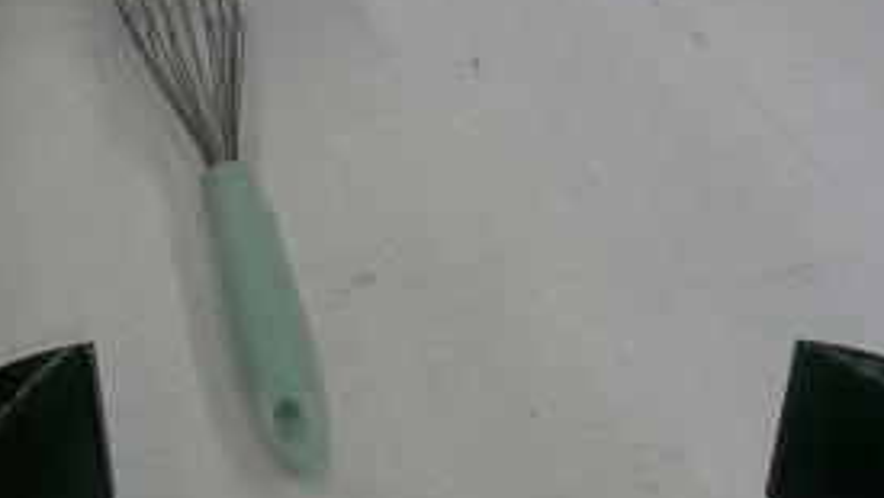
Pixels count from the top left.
Question: Is the pale green handle near (x=265, y=319) slimmer than 1 centimeter?
Options: Yes | No
Answer: No

Question: Which way, right or left, should the pale green handle near (x=265, y=319) be shifted to be centred horizontally in the image?
Options: right | left
Answer: right

